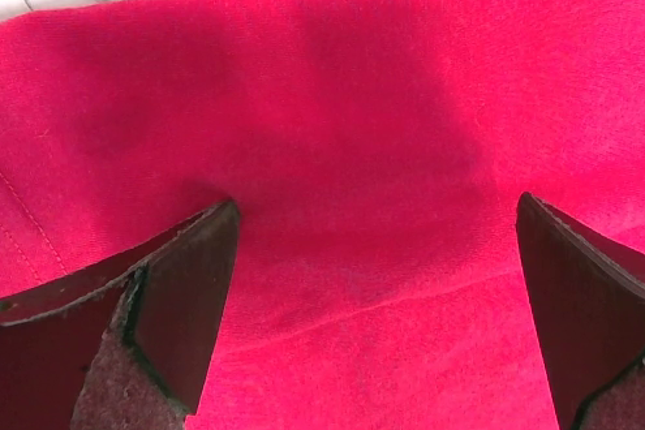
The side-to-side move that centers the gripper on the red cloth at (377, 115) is 0.1 cm right.
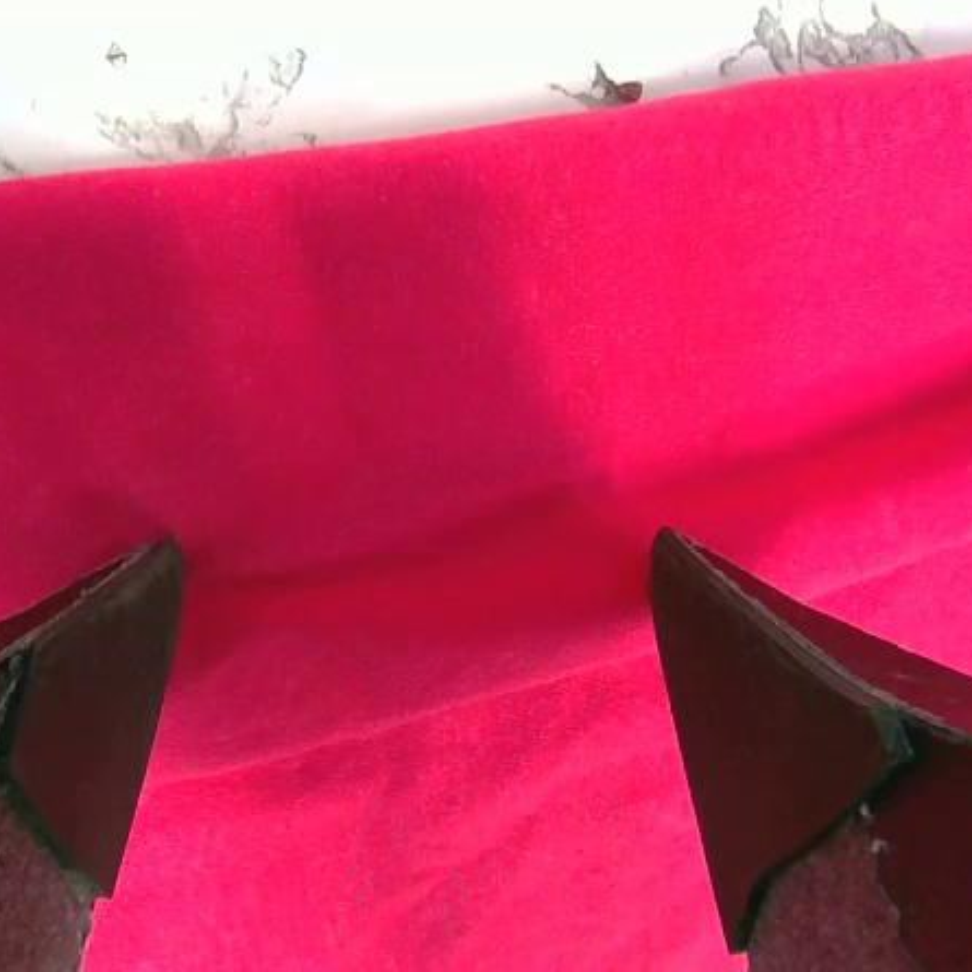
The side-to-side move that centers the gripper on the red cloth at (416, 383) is 0.1 cm right.
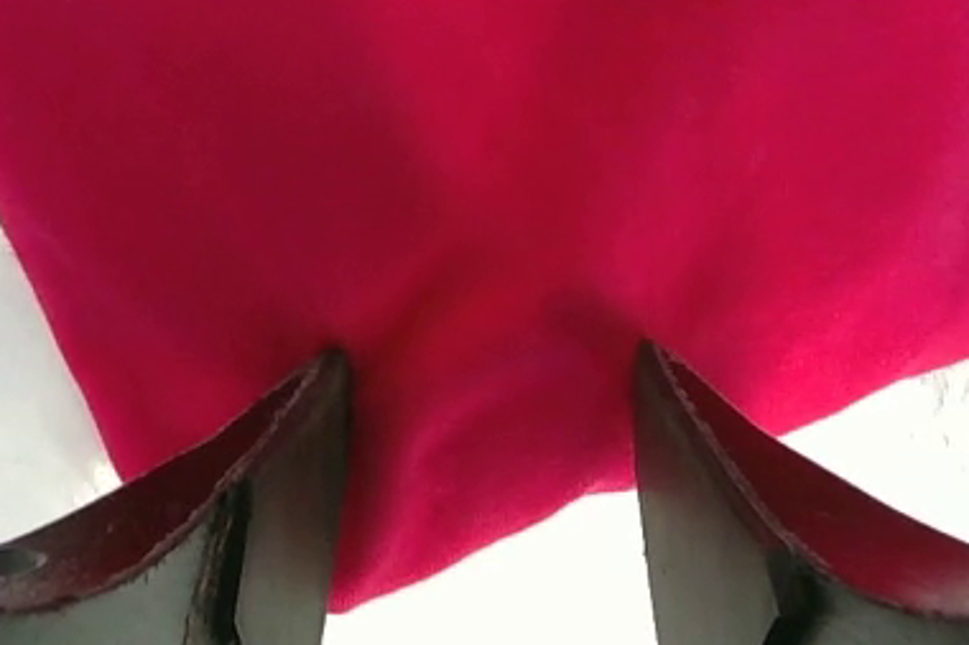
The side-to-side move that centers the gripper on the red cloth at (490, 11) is 0.1 cm right.
